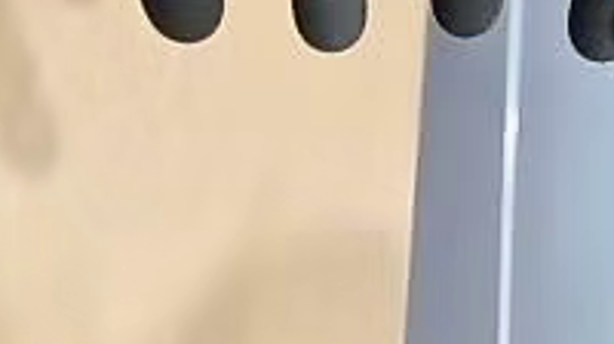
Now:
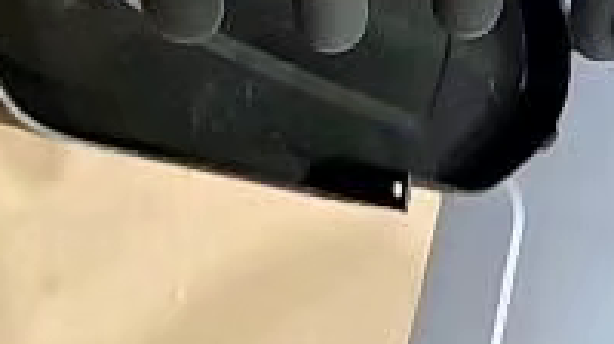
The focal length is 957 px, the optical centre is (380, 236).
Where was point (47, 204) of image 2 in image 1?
out of view
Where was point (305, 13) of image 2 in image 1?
on the gripper
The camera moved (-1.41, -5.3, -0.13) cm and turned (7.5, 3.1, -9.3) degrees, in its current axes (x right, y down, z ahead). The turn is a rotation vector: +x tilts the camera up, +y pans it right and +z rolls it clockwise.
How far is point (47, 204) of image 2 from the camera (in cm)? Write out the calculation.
Match in image 1: out of view, so can't triangulate
Depth by eye ≈ 30.5 cm
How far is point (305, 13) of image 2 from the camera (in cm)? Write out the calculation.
Match in image 1: it moves with the camera, so can't triangulate
Depth by eye ≈ 19.2 cm
